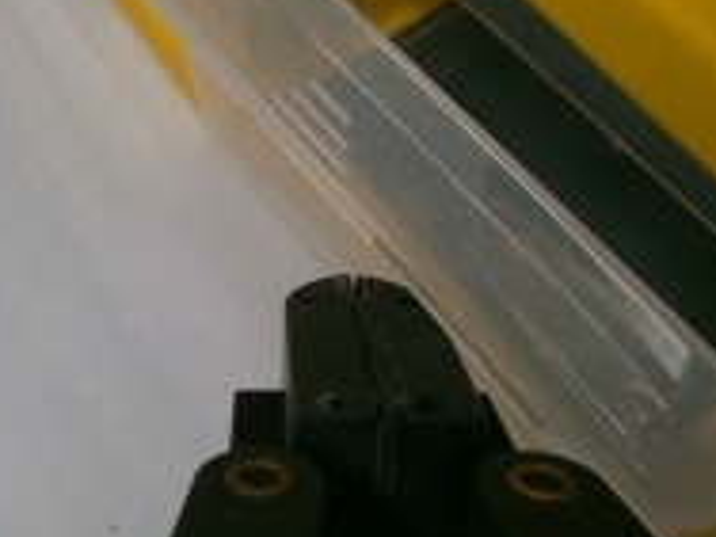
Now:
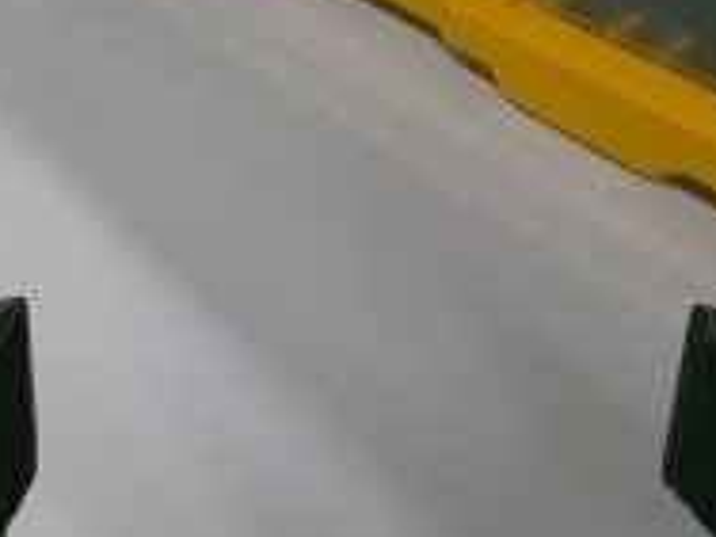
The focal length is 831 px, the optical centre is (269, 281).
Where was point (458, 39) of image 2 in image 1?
hidden
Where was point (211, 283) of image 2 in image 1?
out of view
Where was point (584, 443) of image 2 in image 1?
out of view
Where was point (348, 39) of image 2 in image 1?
hidden
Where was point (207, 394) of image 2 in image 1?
out of view
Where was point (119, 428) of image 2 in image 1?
out of view
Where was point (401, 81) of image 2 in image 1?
out of view
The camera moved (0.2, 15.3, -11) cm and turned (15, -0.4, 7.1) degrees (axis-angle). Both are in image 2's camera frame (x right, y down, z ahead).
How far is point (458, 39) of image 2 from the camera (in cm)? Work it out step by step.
Match in image 1: hidden, so can't triangulate
Estimated depth ≈ 24.9 cm
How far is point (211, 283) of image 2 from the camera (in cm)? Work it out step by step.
Match in image 1: out of view, so can't triangulate
Estimated depth ≈ 22.2 cm
